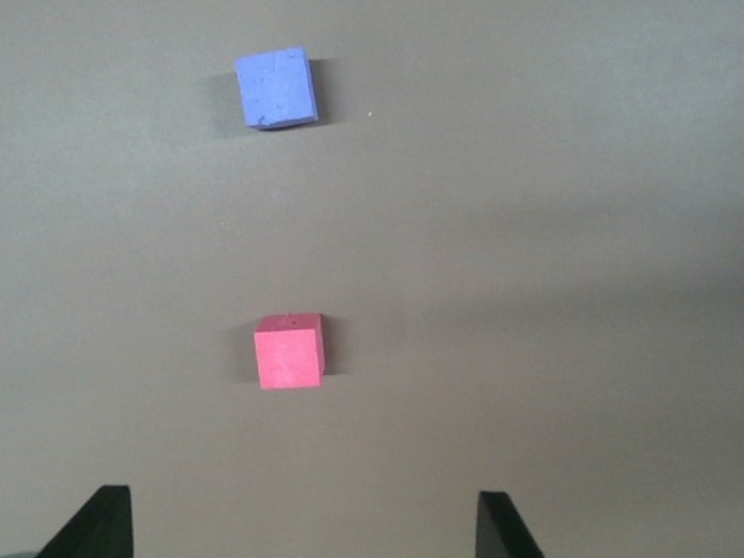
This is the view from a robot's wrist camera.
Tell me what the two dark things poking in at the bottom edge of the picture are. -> They are the fingers of the gripper.
Distance the end effector must still advance to draw even with the pinkish-red cube at (x=289, y=353)? -> Around 39.8 cm.
What's the lateral misalignment of the purple-blue cube at (x=274, y=86) relative to the jaws? -> 4.9 cm to the left.
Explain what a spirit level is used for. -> A spirit level is used to check whether a surface is perfectly horizontal or vertical.
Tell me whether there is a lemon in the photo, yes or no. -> No, there isn't
Compute the up-down displacement of the purple-blue cube at (x=274, y=86) from the gripper's pointing axis in the gripper's own frame. -> 21.9 cm up.
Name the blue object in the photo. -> A cube
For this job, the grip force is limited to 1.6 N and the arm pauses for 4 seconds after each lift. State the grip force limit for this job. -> 1.6 N
